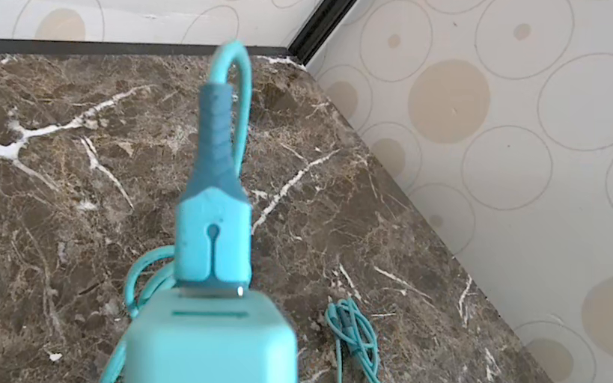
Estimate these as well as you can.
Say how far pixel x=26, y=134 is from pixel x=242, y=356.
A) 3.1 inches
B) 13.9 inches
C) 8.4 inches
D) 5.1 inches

B) 13.9 inches

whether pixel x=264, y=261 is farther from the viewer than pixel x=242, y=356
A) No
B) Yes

B) Yes

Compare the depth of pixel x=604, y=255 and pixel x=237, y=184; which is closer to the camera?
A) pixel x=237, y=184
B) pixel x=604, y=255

A) pixel x=237, y=184

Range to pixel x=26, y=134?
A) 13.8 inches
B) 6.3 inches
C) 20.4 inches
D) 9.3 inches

A) 13.8 inches

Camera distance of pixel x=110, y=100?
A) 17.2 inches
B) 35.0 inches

A) 17.2 inches

